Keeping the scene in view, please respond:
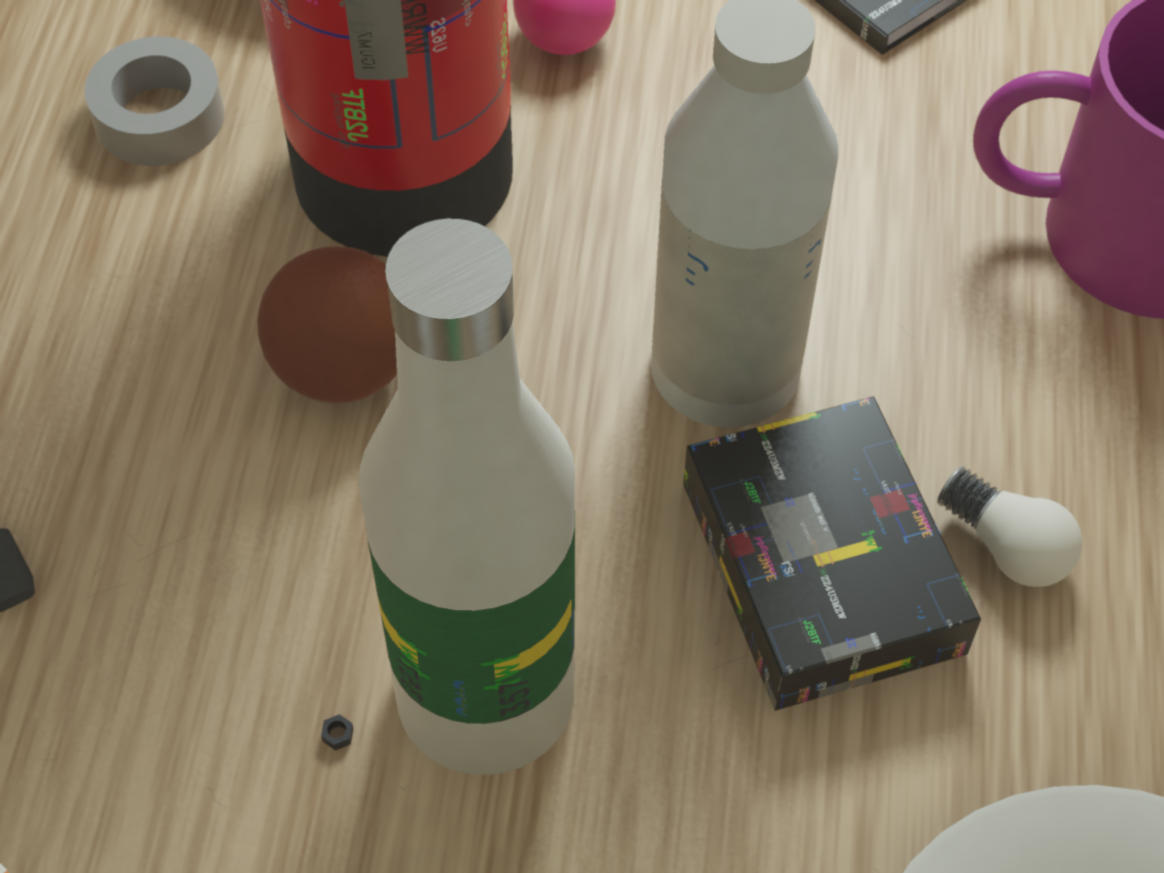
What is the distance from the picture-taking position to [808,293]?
661mm

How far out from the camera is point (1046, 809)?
610mm

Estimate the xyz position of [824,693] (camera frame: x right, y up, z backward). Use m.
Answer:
(0.081, -0.086, -0.647)

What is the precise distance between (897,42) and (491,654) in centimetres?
37.7

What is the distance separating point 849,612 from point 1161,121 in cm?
26.2

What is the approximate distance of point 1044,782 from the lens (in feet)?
2.08

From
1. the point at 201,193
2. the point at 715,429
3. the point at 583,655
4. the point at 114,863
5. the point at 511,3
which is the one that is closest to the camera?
the point at 114,863

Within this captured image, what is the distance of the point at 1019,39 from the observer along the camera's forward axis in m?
0.82

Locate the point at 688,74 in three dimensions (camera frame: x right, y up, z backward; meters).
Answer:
(0.044, 0.151, -0.805)

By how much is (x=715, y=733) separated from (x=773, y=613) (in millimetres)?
45

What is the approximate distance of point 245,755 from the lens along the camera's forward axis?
63.8cm

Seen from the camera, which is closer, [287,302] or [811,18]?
[811,18]

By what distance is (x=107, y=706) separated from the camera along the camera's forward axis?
0.65 metres

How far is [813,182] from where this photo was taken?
1.996 ft

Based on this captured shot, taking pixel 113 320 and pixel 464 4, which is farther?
pixel 113 320

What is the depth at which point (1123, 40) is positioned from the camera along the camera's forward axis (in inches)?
28.03

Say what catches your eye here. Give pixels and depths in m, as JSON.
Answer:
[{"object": "ball", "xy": [330, 325], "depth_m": 0.670}, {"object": "bulb", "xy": [1017, 529], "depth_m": 0.654}]

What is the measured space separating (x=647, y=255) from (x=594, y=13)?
0.11 metres
